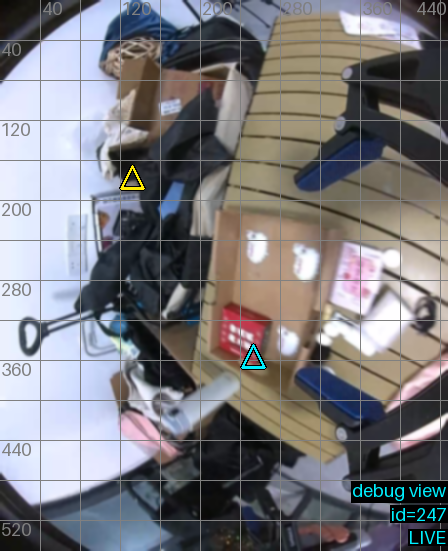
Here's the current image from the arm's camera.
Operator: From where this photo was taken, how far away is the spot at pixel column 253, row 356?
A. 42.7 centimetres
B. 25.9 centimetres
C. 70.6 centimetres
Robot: A
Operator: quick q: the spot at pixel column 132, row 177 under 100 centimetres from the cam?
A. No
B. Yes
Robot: B
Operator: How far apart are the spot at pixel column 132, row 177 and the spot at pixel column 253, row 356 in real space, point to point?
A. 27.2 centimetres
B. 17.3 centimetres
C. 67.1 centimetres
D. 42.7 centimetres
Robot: C
